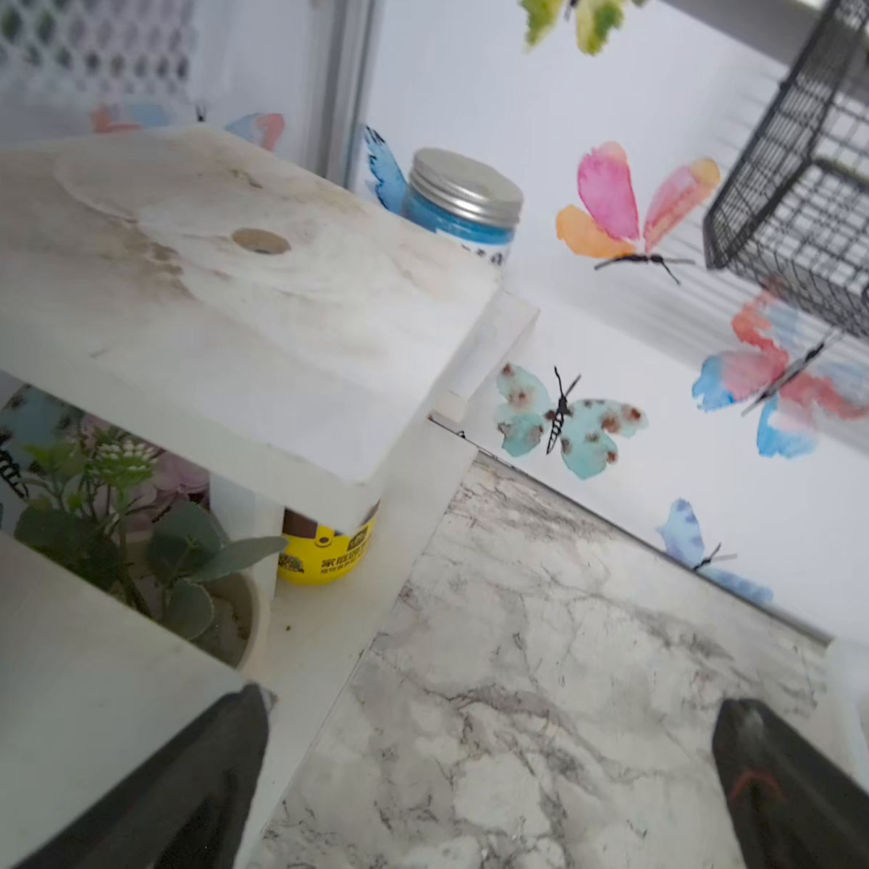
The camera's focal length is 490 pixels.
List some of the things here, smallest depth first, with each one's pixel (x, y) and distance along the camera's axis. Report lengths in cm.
1. green potted plant: [85, 510]; 20.6 cm
2. blue jar: [460, 198]; 24.4 cm
3. yellow container: [314, 554]; 29.1 cm
4. white shelf: [318, 636]; 29.6 cm

